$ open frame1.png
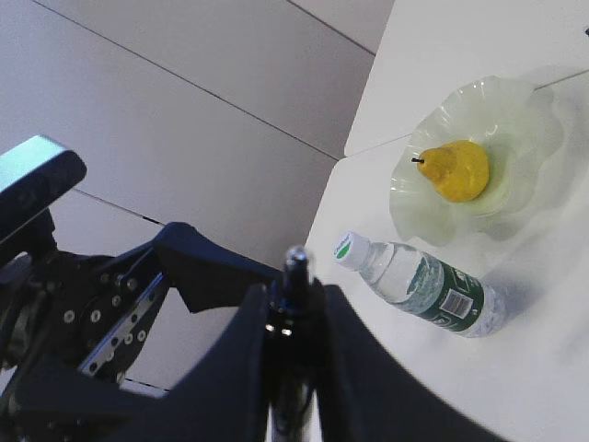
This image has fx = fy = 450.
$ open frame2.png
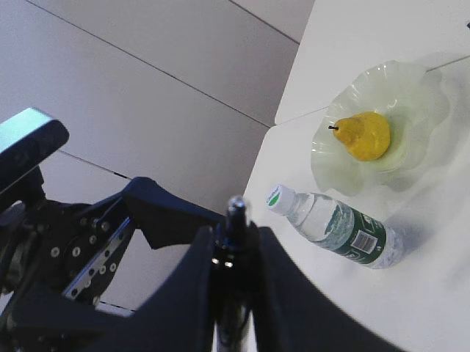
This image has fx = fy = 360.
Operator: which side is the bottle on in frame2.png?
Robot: right
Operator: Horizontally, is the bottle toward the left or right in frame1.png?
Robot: right
